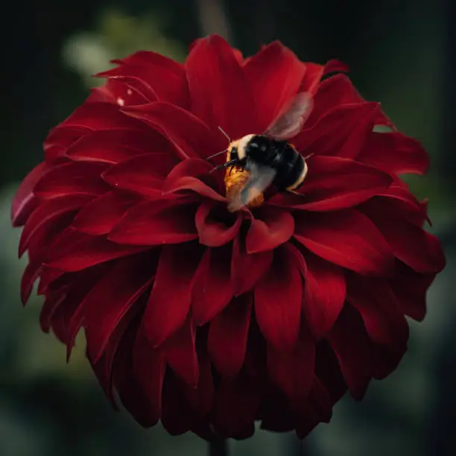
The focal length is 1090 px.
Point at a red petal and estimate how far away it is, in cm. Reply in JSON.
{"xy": [335, 185], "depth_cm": 25.6}
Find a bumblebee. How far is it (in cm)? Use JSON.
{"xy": [270, 155], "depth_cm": 25.6}
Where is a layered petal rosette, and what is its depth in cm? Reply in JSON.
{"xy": [217, 265], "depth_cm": 24.8}
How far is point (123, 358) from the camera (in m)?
0.260
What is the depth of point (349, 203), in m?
0.248
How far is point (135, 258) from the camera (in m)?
0.254
